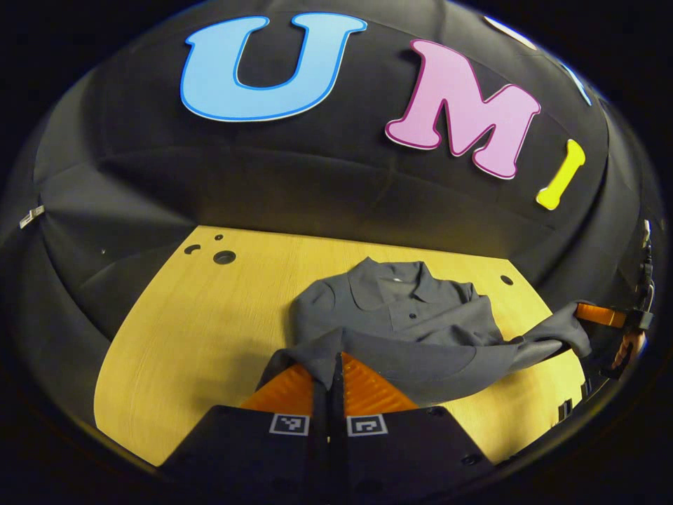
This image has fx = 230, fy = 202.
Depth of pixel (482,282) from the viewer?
22.1 inches
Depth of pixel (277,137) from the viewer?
14.0 inches
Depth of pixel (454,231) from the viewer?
22.3 inches
